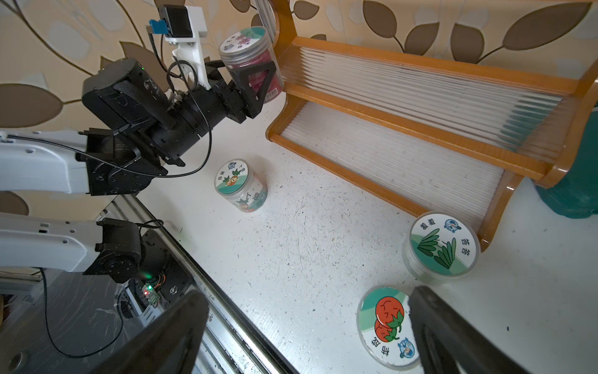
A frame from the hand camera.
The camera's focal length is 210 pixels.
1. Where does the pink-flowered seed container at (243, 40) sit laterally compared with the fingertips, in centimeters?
Left 10.2 cm
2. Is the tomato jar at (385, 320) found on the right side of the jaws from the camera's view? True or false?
True
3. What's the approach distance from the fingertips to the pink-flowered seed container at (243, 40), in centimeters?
33.5 cm
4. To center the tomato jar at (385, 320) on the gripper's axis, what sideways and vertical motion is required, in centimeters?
Right 9.9 cm / down 16.7 cm
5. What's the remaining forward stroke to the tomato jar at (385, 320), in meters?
0.097 m
